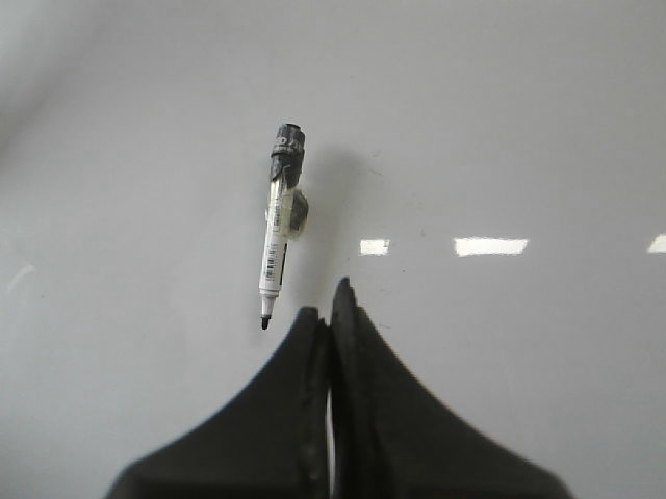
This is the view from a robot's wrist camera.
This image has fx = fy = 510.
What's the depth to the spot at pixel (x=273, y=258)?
31.8 centimeters.
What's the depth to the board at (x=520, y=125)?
36.9 centimeters.
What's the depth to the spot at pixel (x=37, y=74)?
37.0 centimeters.
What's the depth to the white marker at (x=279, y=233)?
32.4 centimeters.
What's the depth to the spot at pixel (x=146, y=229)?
35.3 centimeters.
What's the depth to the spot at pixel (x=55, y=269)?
34.8 centimeters.
